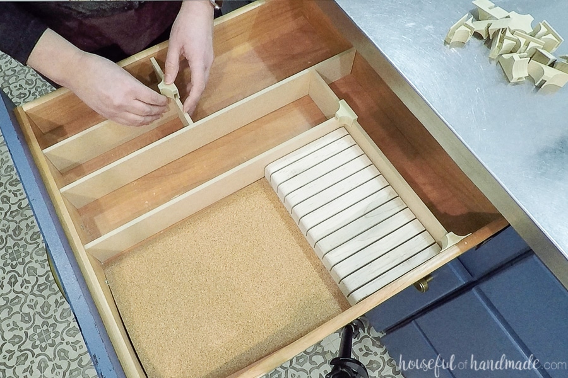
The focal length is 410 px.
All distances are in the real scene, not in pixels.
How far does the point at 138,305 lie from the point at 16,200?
0.91 m

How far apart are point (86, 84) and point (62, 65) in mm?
48

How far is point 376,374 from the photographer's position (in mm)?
1143

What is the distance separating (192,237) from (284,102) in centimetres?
32

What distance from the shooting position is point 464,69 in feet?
1.73

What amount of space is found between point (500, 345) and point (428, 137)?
36 centimetres

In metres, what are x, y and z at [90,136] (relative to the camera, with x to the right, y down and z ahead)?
(-0.35, -0.09, 0.74)

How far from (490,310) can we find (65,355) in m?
1.09

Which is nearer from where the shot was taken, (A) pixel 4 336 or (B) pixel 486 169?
(B) pixel 486 169

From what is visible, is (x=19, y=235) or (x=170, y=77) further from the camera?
(x=19, y=235)

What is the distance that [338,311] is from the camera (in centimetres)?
68

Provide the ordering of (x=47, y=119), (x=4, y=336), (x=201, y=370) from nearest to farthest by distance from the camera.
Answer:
(x=201, y=370) < (x=47, y=119) < (x=4, y=336)

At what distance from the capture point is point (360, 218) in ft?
2.32

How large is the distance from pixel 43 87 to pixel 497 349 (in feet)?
5.29

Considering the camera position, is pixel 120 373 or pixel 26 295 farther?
pixel 26 295

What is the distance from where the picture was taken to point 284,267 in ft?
2.33

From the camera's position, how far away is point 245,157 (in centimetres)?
79

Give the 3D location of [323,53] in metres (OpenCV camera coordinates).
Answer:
(0.08, -0.28, 0.87)

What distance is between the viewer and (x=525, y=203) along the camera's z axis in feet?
1.49

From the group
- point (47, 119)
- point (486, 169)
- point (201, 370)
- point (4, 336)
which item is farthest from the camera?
point (4, 336)

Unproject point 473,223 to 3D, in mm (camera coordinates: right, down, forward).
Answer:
(326, 60, 710)

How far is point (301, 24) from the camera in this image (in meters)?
0.89

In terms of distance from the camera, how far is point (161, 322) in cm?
67
